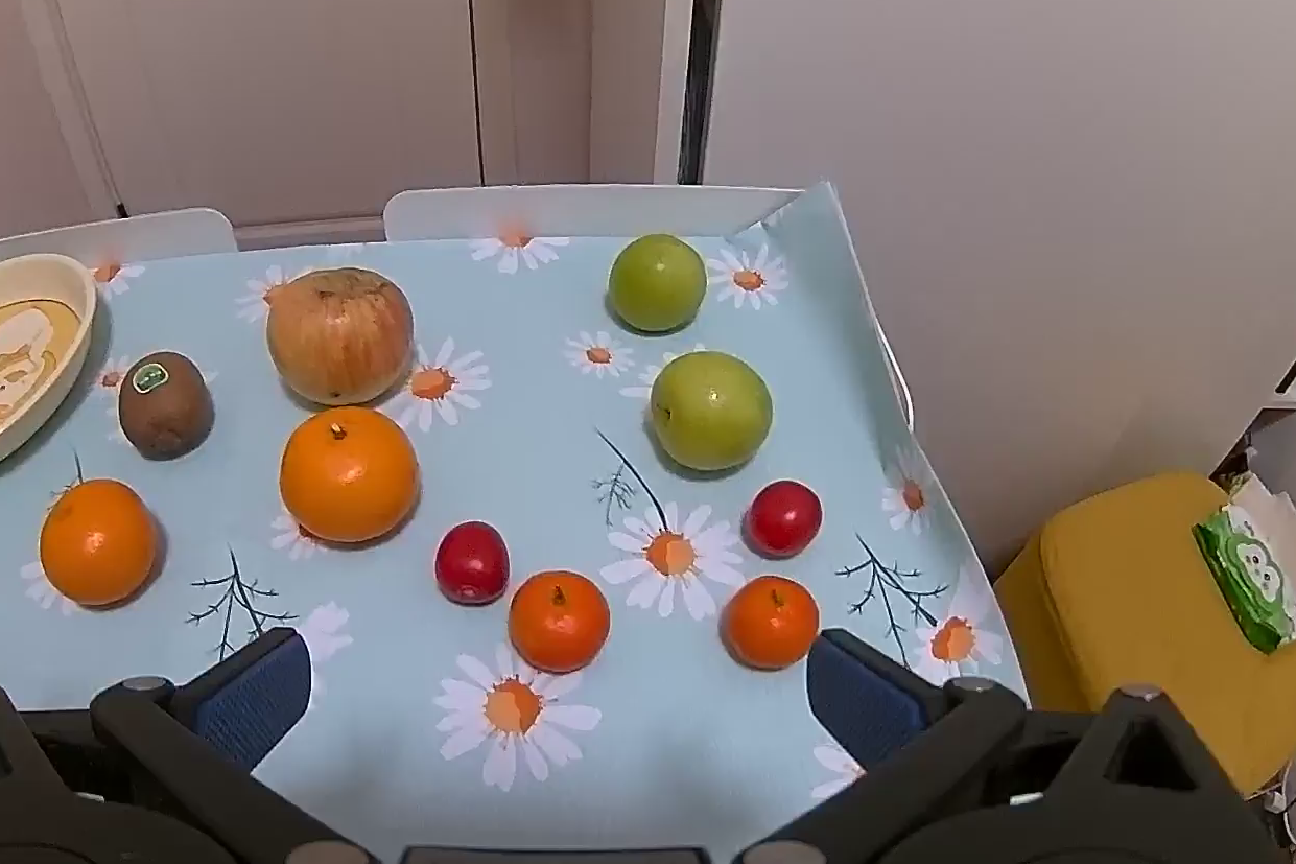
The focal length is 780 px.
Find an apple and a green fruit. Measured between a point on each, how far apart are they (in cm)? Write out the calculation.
Apple: at (469, 560), depth ≈ 31.4 cm
Green fruit: at (712, 405), depth ≈ 34.0 cm
Offset in the image plane ≈ 12.3 cm
Depth offset = 34.0 - 31.4 = 2.6 cm
Straight-line distance = sqrt(offset in the image plane^2 + depth offset^2) = sqrt(12.3^2 + 2.6^2) = 12.6 cm
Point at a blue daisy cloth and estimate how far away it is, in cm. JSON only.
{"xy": [428, 734], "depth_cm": 28.8}
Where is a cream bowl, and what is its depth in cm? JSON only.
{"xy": [22, 278], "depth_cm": 45.8}
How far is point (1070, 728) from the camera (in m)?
0.075
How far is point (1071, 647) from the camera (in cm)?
66.9
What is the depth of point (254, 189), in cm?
141.7
